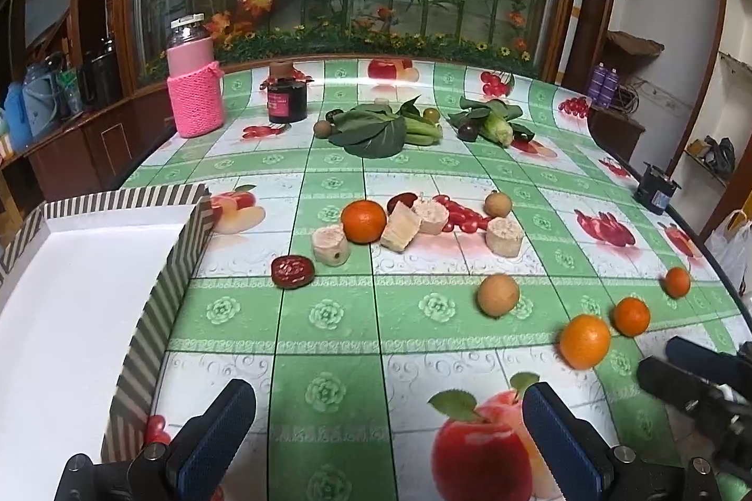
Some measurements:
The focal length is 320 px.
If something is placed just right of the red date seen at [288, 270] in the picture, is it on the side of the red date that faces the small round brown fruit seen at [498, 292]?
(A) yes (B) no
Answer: A
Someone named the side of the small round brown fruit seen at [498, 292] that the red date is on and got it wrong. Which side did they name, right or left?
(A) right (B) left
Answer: A
